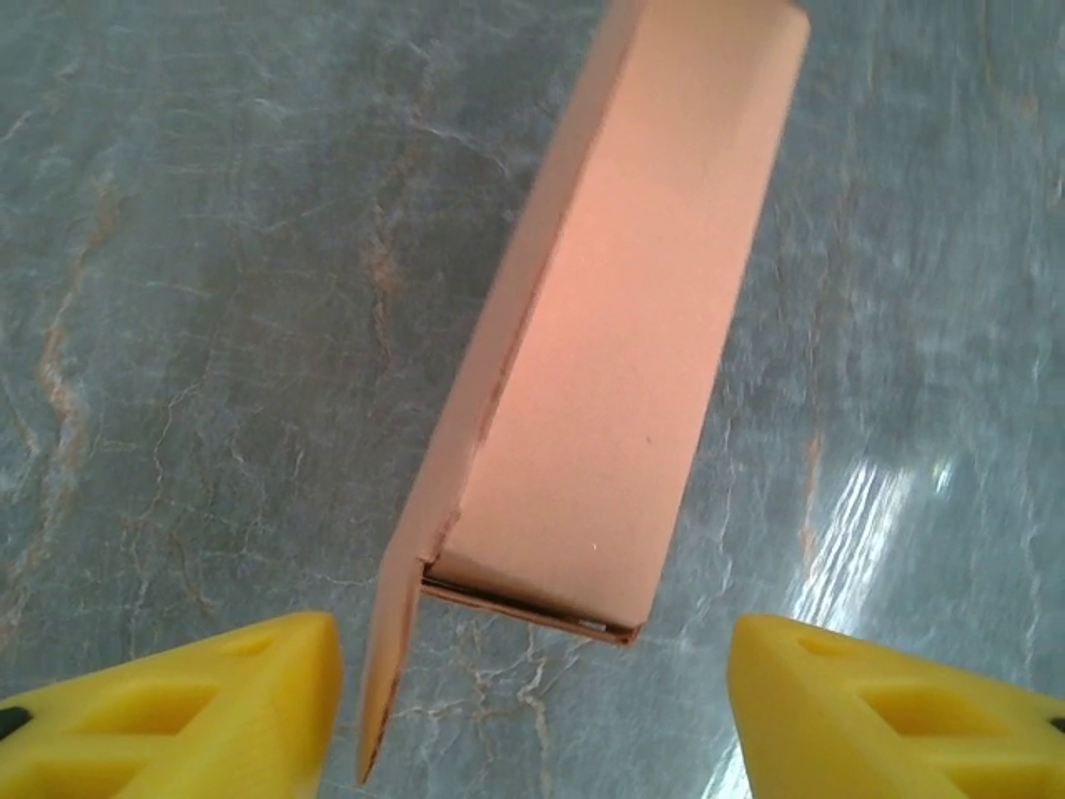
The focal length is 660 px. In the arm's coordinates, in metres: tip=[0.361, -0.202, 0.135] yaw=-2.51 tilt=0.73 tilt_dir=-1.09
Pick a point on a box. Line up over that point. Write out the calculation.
Box: pixel (553, 400)
Spot straight below the gripper: (487, 610)
Gap right in the picture ≈ 0.006 m
Gap up in the picture ≈ 0.040 m
Picture right, in the arm's axes = (cos(yaw), sin(yaw)) = (cos(-2.51), sin(-2.51)) = (-0.807, -0.590)
Picture up, in the arm's axes = (-sin(yaw), cos(yaw)) = (0.590, -0.807)
Move = gap right × picture right + gap up × picture up = 0.006 × (-0.807, -0.590) + 0.040 × (0.590, -0.807) = (0.019, -0.036) m
New position = tip + move = (0.361, -0.202) + (0.019, -0.036) = (0.380, -0.238) m
Length of the move = √(0.019² + (-0.036)²) = 0.041 m
Lined up already (within 0.02 m)? 0.041 ≥ 0.02, so no
